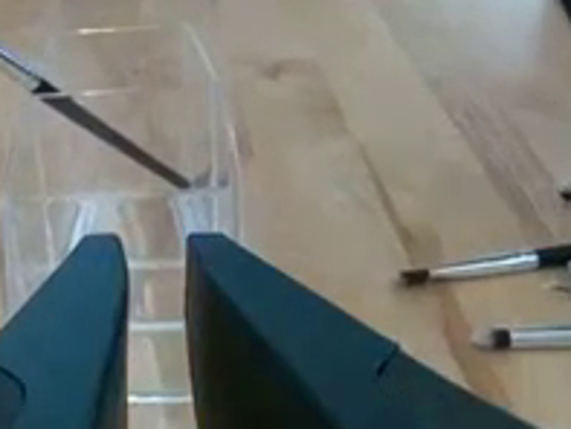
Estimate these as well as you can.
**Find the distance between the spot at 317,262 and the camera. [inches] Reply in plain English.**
The spot at 317,262 lies at roughly 14.7 in from the camera.

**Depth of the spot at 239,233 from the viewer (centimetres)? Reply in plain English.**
Measured from the camera, the spot at 239,233 is 38.8 cm away.

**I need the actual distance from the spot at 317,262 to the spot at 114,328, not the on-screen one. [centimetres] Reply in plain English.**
Measured in 3D, the distance from the spot at 317,262 to the spot at 114,328 is 29.3 cm.

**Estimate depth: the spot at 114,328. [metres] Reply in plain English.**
Along the camera's viewing axis, the spot at 114,328 is 0.081 m out.

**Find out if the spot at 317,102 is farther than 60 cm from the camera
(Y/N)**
N

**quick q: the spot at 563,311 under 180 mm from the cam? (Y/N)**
N

